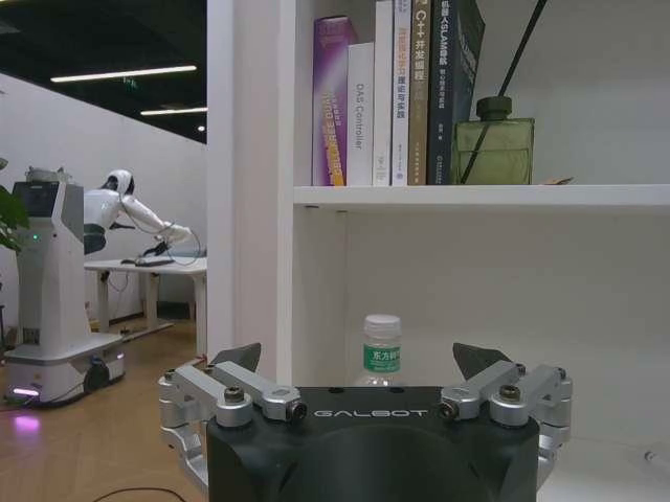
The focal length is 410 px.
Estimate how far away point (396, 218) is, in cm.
63.8
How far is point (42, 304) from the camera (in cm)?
222.9
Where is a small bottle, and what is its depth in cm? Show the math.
Location: (382, 328)
Endpoints: (364, 349), (399, 352)
Size in the image = √((399 - 364)² + (352 - 349)²) = 35 px
Physical size ≈ 3.8 cm
Depth = focal length · physical size / size in the image = 410 · 3.8 / 35 = 44.5 cm
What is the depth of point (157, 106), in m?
6.04
